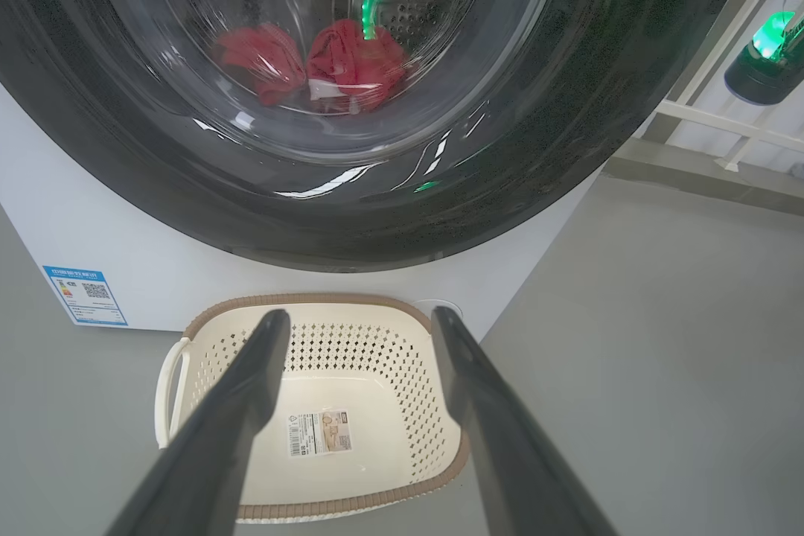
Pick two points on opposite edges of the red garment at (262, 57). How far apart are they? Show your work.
True size ≈ 5.3 cm
Edges: (249, 72), (286, 33)
Apparent size = √((286 - 249)² + (72 - 33)²) = 54 px
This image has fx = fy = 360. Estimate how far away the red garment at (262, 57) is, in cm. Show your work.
Depth = focal length × true size / apparent size = 360 × 5.3 / 54 = 35.3 cm
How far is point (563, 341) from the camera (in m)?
0.688
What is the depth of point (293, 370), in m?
0.535
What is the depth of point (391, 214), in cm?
33.3
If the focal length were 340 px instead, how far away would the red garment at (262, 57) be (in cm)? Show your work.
Depth = focal length × true size / apparent size = 340 × 5.3 / 54 = 33.4 cm
